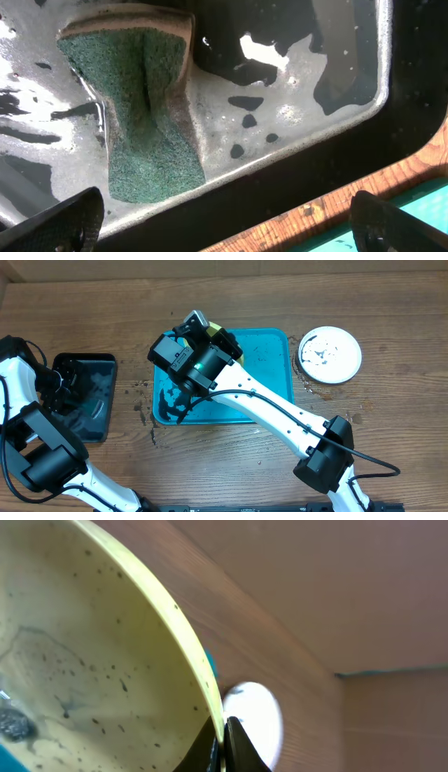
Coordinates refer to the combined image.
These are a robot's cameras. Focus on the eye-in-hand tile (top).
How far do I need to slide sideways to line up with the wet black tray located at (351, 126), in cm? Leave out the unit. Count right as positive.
8.9
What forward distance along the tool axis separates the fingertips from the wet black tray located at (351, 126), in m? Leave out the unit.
0.087
